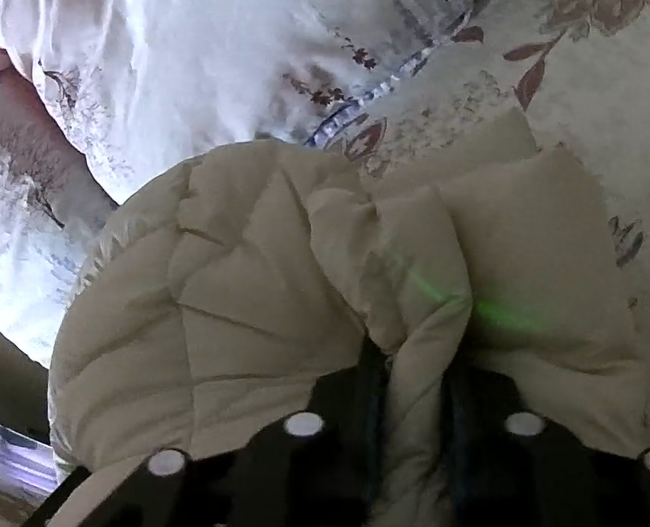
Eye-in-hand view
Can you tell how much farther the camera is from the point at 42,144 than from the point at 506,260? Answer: Estimated 27.9 cm.
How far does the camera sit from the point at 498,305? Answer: 9.7 cm from the camera.
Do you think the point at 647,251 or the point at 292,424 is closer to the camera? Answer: The point at 292,424 is closest.
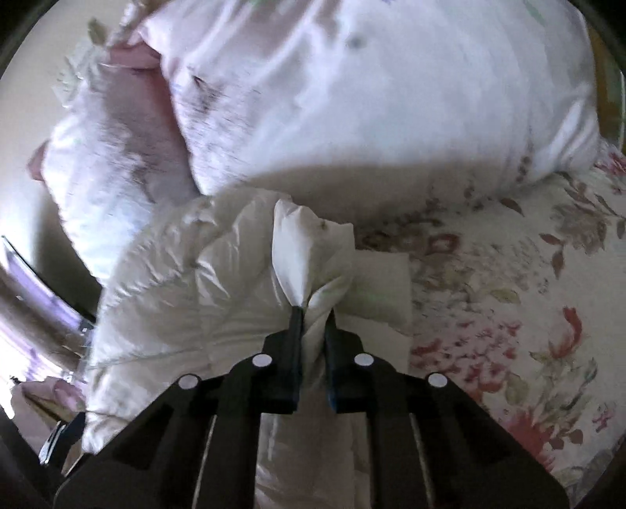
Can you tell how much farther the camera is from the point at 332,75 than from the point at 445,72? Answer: Estimated 3.2 cm.
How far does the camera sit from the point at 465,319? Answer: 15.3 cm from the camera.
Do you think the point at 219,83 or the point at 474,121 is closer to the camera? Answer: The point at 474,121 is closest.
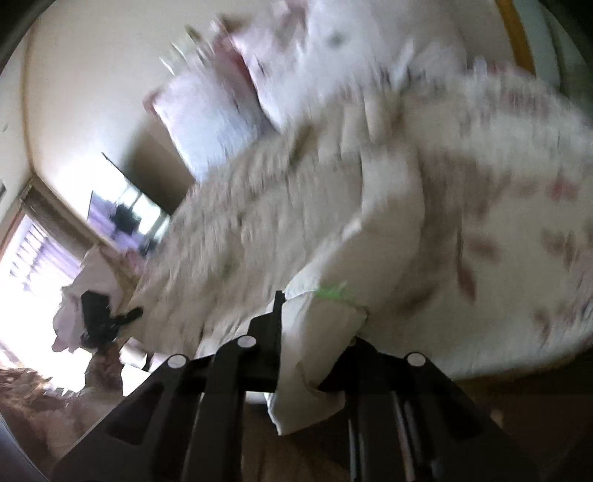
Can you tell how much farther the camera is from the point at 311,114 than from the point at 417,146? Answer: Estimated 20.1 cm.
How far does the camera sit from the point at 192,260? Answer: 38.0 cm from the camera.
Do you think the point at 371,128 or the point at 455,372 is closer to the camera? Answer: The point at 455,372 is closest.
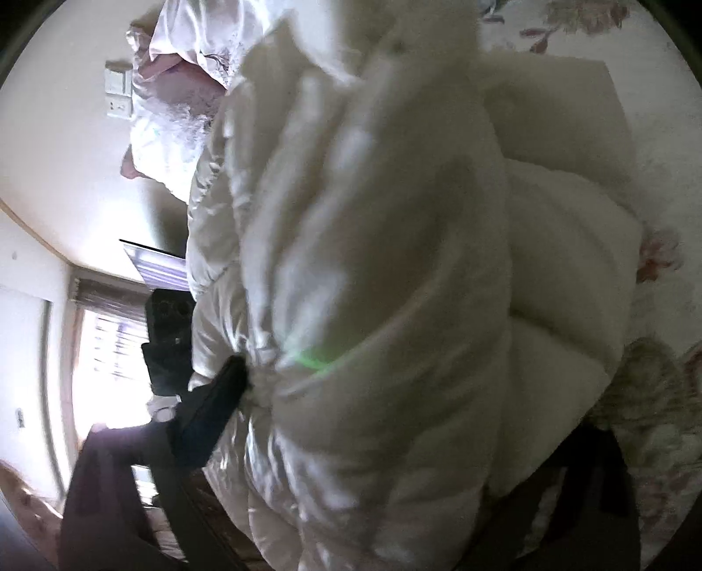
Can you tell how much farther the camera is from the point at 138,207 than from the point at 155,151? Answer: Estimated 30.2 cm.
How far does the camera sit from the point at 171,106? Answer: 29.1 cm from the camera.
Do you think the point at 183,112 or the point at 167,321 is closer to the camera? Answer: The point at 167,321 is closest.
